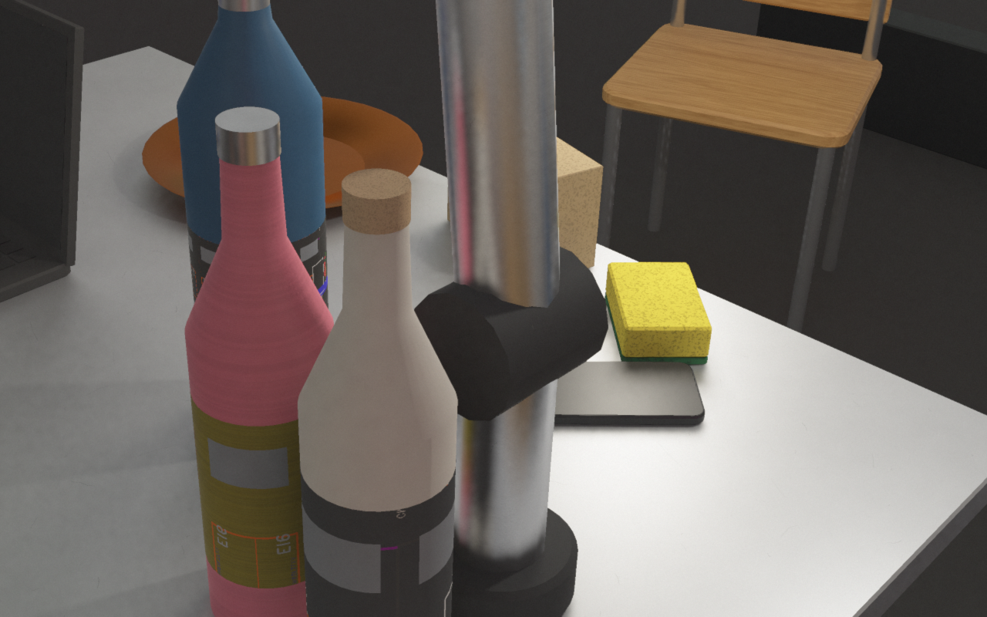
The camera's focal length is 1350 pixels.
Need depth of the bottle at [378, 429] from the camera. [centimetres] 60.7cm.
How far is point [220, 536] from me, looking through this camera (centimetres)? 72.8cm.
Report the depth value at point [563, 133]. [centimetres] 334.2cm.
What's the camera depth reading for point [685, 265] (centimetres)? 108.0cm.
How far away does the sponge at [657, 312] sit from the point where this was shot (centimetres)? 101.6cm.
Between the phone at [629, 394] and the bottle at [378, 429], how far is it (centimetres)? 38.8cm.
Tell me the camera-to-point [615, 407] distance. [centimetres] 95.1cm.
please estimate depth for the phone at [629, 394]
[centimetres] 96.6cm.
